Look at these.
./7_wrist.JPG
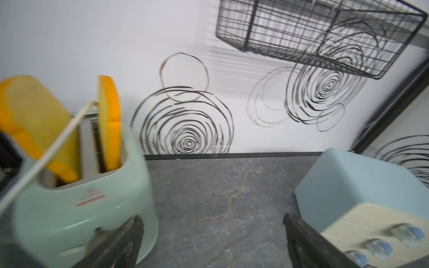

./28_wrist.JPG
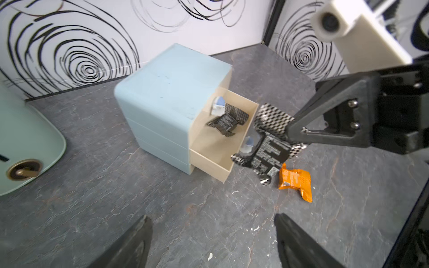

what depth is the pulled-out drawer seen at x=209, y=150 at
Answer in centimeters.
29.9
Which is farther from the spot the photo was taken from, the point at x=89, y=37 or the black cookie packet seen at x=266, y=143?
point at x=89, y=37
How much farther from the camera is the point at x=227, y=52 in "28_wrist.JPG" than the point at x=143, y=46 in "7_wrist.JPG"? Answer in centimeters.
32.2
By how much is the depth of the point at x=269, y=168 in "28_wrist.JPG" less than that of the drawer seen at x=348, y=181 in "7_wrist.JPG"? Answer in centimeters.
8.5
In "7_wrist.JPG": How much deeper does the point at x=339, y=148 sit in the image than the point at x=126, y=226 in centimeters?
60.6
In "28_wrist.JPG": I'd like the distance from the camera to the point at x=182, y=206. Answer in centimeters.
29.5
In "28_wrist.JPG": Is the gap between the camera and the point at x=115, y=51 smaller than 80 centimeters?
yes
